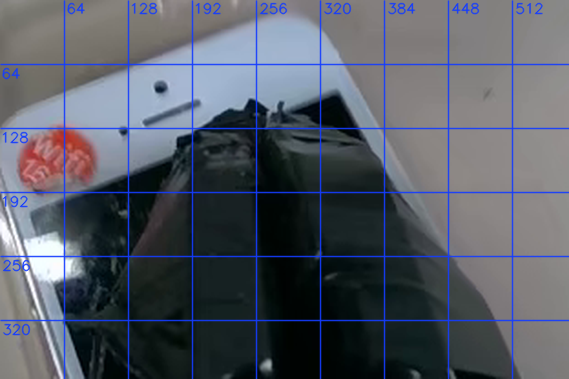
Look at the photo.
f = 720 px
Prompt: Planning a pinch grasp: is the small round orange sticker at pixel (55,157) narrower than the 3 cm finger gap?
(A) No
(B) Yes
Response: B

